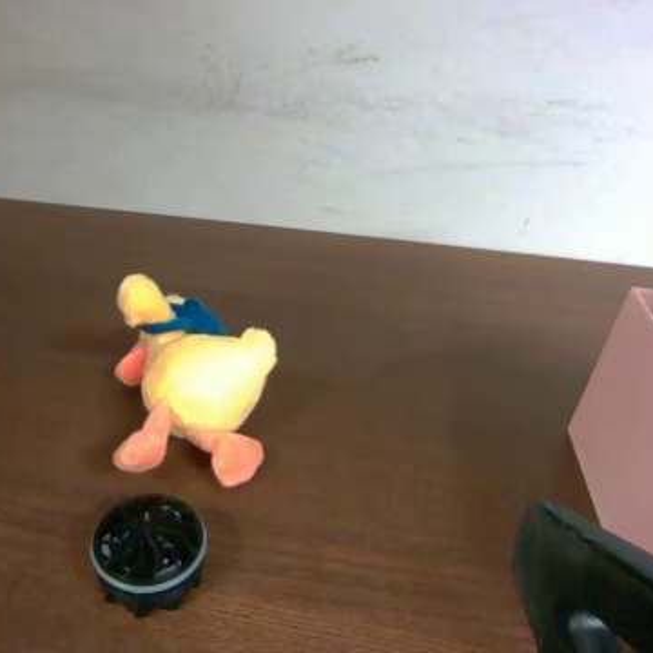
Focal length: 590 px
Assess: is the small black round toy too wide for a finger spread of 7 cm? True or false?

False.

To drag the small black round toy across to the yellow plush duck, does it go up or down in the image?

Up.

Which way should someone move the yellow plush duck so it appears centred left-to-right in the photo, with the camera unchanged?

Right.

Which horizontal direction must the small black round toy itself travel to be centred in the picture?

Right.

